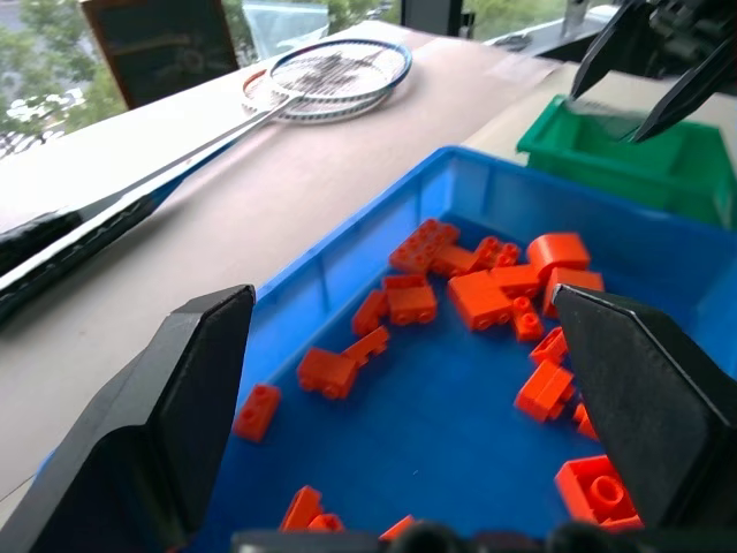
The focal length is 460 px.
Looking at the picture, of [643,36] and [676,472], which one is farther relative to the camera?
[643,36]

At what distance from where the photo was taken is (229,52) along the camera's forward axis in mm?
888

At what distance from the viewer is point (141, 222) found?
38.1 cm

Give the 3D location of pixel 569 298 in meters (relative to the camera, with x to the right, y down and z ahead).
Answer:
(0.043, 0.003, 0.097)

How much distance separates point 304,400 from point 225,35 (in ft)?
2.827

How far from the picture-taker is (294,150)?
468mm

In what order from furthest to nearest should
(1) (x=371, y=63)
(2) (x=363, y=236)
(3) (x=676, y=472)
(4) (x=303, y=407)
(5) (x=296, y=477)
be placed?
(1) (x=371, y=63) → (2) (x=363, y=236) → (4) (x=303, y=407) → (5) (x=296, y=477) → (3) (x=676, y=472)

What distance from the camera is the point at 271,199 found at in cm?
40.3

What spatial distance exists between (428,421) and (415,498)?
0.135 feet

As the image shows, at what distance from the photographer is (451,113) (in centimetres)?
53.4

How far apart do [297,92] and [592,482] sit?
49.2cm

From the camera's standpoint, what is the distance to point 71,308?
31.3 centimetres

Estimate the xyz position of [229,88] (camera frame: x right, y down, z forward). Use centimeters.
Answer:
(-17.8, -25.3, 58.3)

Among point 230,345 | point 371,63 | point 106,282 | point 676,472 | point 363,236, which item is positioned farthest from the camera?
point 371,63

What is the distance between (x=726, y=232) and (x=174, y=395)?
0.333m

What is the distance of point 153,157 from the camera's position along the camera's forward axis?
1.500ft

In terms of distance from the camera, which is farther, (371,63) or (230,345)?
(371,63)

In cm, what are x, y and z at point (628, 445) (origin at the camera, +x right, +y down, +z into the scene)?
(4.3, 2.7, 7.5)

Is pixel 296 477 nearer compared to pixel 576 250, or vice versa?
pixel 296 477

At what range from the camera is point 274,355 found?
0.845 feet

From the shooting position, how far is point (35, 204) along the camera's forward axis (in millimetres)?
401

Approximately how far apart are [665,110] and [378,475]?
281 millimetres

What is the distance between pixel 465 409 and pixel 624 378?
0.179m
